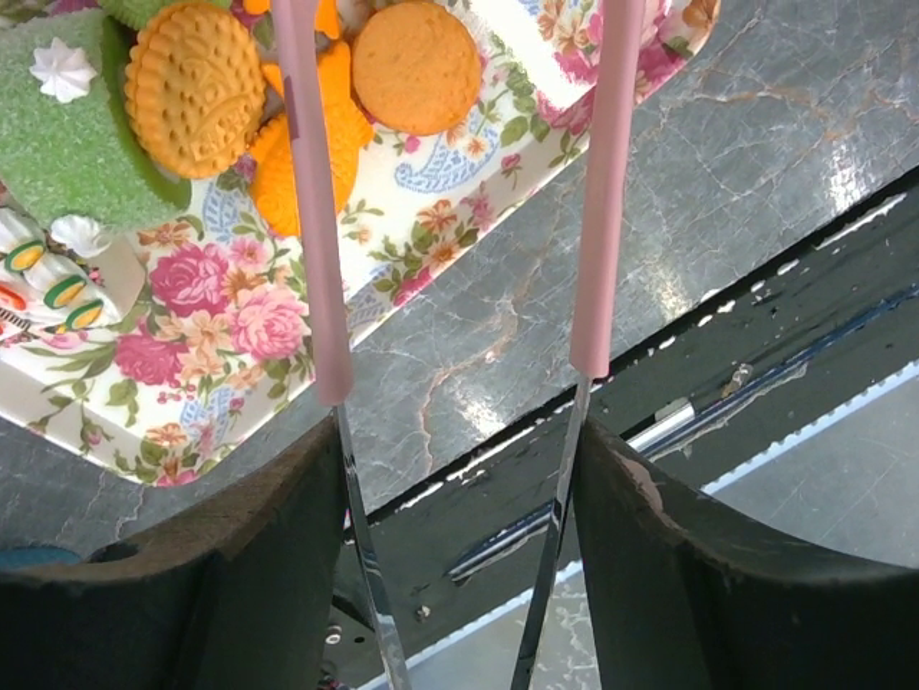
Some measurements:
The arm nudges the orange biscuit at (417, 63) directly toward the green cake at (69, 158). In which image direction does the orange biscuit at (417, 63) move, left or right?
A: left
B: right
A

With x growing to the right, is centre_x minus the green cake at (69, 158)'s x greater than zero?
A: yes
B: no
A

